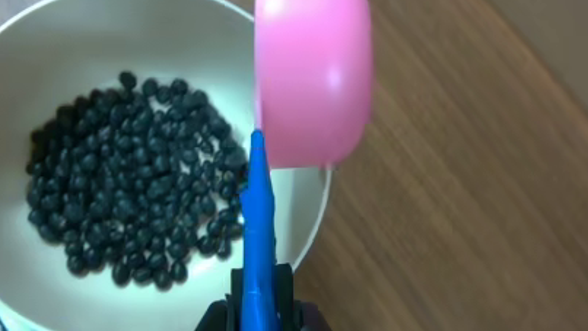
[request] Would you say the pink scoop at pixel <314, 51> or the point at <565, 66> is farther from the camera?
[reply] the point at <565, 66>
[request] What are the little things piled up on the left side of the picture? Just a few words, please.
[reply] small, round black beans or beads
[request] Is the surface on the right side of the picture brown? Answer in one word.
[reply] Yes
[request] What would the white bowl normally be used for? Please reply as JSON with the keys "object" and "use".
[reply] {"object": "white bowl", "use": "holding or serving food"}
